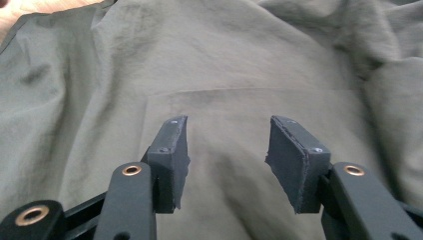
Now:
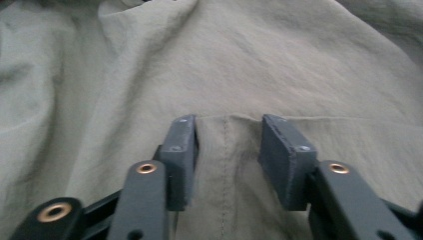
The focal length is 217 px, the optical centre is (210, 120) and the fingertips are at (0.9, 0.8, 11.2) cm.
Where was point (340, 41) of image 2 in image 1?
[269, 37]
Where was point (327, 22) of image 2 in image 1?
[258, 24]
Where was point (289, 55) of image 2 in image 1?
[231, 50]
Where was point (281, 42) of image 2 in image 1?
[226, 42]
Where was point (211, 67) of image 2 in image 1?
[173, 63]
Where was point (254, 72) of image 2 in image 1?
[203, 64]
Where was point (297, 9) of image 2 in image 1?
[237, 16]
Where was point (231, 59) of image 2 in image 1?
[188, 57]
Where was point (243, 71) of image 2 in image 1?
[196, 64]
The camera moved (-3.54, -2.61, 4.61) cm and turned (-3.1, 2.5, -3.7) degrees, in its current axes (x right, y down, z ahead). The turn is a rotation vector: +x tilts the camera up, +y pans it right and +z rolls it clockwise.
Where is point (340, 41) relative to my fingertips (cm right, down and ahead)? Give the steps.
Same point in image 1: (269, 37)
Lens distortion: small
With the camera's turn undone = (269, 37) rotated by (3.1, -2.5, 3.7) degrees = (266, 28)
Shift in x = 266 - 340 = -74 px
Pixels from centre = 266 - 210 = 56 px
Depth = (focal length * move right - pixels from centre * move ahead) / shift = (217 * (-3.54) - 56 * 4.61) / (-74) = (-768.18 - 258.16) / (-74) = -1026.34 / (-74) = 13.9 cm
Right of the camera = (x - centre x) * depth / focal length = (340 - 210) * 13.9 / 217 = 8.3 cm
Down from the camera = (y - centre y) * depth / focal length = (41 - 120) * 13.9 / 217 = -5.1 cm
Offset = (right, down, depth) - fingertips = (8.3, -5.1, 13.9) - (0.9, 0.8, 11.2) = (7.4, -5.9, 2.7) cm
Between the fingers? no
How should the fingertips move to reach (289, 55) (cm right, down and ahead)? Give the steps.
Same point in image 1: (231, 50)
Lens distortion: small
With the camera's turn undone = (231, 50) rotated by (3.1, -2.5, 3.7) degrees = (227, 38)
Shift in x = 227 - 289 = -62 px
Pixels from centre = 227 - 210 = 17 px
Depth = (focal length * move right - pixels from centre * move ahead) / shift = (217 * (-3.54) - 17 * 4.61) / (-62) = (-768.18 - 78.37) / (-62) = -846.55 / (-62) = 13.7 cm
Right of the camera = (x - centre x) * depth / focal length = (289 - 210) * 13.7 / 217 = 5.0 cm
Down from the camera = (y - centre y) * depth / focal length = (55 - 120) * 13.7 / 217 = -4.1 cm
Offset = (right, down, depth) - fingertips = (5.0, -4.1, 13.7) - (0.9, 0.8, 11.2) = (4.1, -4.9, 2.5) cm
Between the fingers? no
